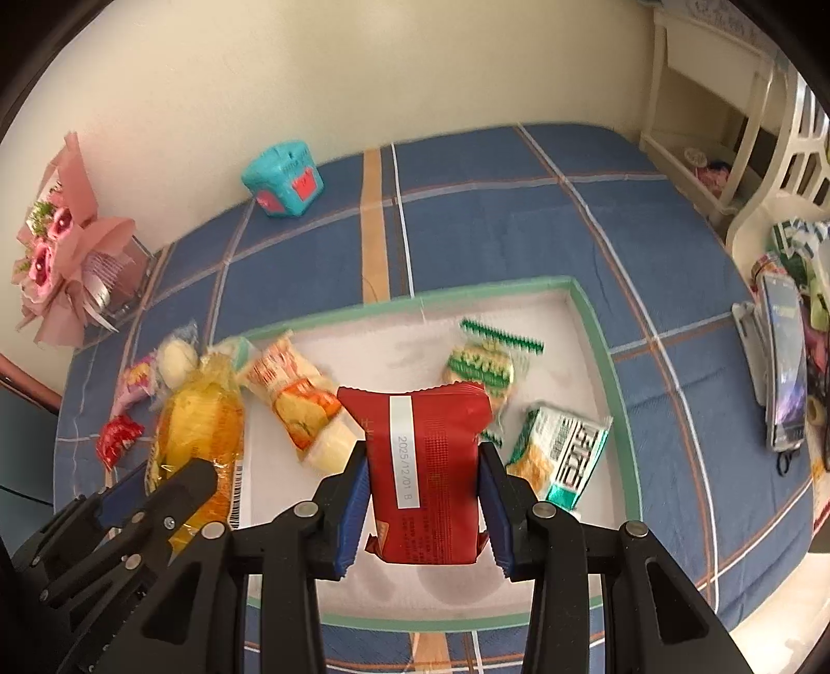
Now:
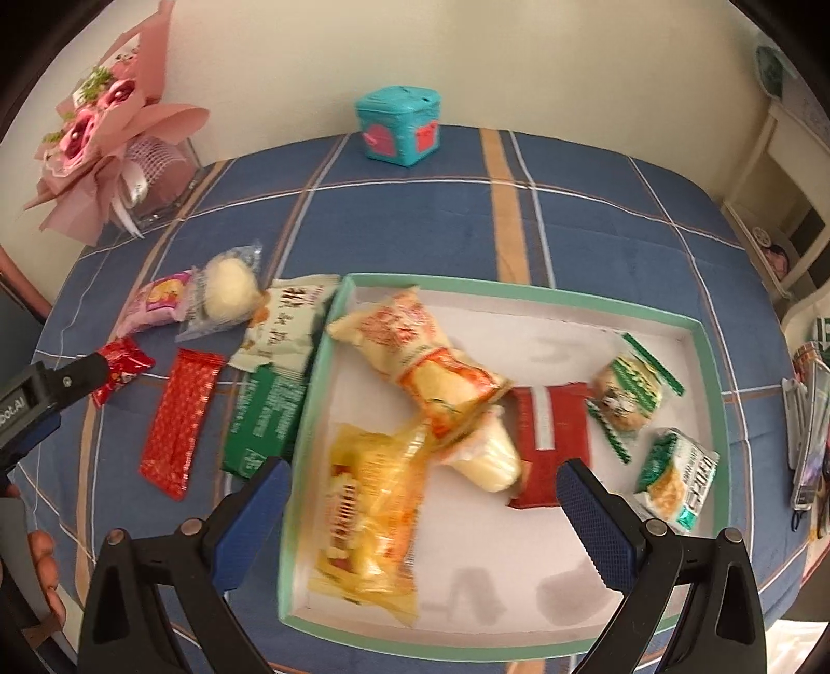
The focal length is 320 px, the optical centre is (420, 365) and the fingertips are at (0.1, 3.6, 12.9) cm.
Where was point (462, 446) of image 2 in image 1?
[310, 451]
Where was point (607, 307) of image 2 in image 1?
[454, 298]
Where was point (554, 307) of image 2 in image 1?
[407, 313]
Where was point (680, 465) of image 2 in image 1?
[542, 441]
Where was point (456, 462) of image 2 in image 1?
[310, 463]
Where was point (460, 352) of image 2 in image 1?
[322, 377]
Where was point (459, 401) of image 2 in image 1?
[309, 419]
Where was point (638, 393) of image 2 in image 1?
[482, 376]
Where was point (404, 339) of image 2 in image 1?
[268, 379]
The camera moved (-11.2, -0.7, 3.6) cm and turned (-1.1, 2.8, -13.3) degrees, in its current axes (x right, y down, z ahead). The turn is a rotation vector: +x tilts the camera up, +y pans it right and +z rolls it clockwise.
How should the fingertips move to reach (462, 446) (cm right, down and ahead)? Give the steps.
Match in image 1: (310, 451)
Lens distortion: too large to triangulate
Depth ≈ 15.2 cm
Right of the camera = (x − centre x) × depth ÷ focal length = (462 − 420) × 15.2 ÷ 320 = 2.0 cm
Down from the camera = (y − centre y) × depth ÷ focal length = (446 − 365) × 15.2 ÷ 320 = 3.8 cm
Offset = (right, down, depth) − fingertips = (2.0, 3.8, 15.2) − (0.1, 3.6, 12.9) = (1.9, 0.2, 2.3) cm
Would the fingertips close on that exact spot? no
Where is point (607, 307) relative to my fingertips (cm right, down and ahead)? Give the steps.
Match in image 1: (454, 298)
Lens distortion: too large to triangulate
Depth ≈ 20.3 cm
Right of the camera ≈ 13.7 cm
Down from the camera ≈ -4.3 cm
Offset = (right, down, depth) − fingertips = (13.7, -4.3, 20.3) − (0.1, 3.6, 12.9) = (13.6, -7.9, 7.4) cm
Would the fingertips close on that exact spot? no
